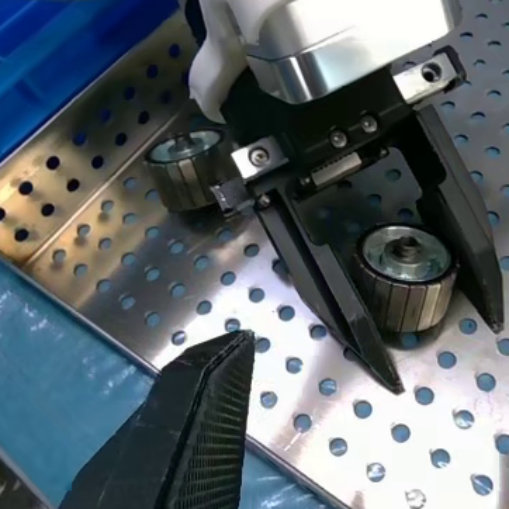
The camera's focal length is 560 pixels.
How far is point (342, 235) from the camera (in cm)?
21.5
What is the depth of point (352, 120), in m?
0.160
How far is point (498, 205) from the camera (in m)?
0.212
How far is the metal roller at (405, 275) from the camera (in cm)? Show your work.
Actual size ≈ 3.8 cm
Opposite edges: (405, 225), (405, 332)
Size in pixels = 332 - 225 = 107 px
Distance from the camera = focal length × actual size / size in pixels = 560 × 3.8 / 107 = 19.9 cm
